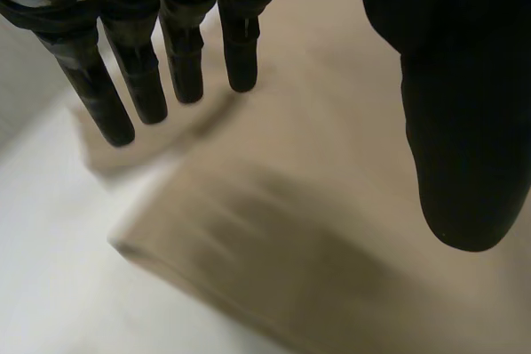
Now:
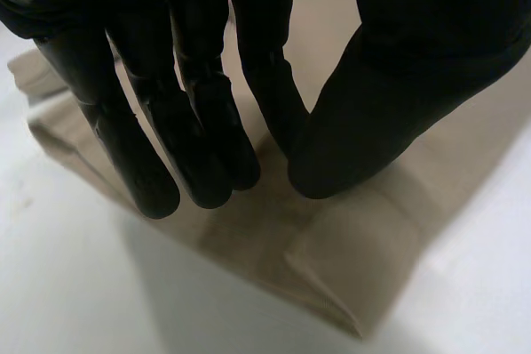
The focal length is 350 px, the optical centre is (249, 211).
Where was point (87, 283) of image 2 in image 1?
out of view
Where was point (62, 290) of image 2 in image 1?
out of view
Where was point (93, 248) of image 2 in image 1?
out of view
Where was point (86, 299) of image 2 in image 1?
out of view
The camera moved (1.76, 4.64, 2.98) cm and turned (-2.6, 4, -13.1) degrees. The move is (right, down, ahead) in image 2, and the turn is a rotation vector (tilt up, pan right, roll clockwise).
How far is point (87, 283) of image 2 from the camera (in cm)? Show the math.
Same point in image 1: out of view, so can't triangulate
Depth ≈ 16.7 cm
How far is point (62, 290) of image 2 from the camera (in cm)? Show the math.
Same point in image 1: out of view, so can't triangulate
Depth ≈ 16.7 cm
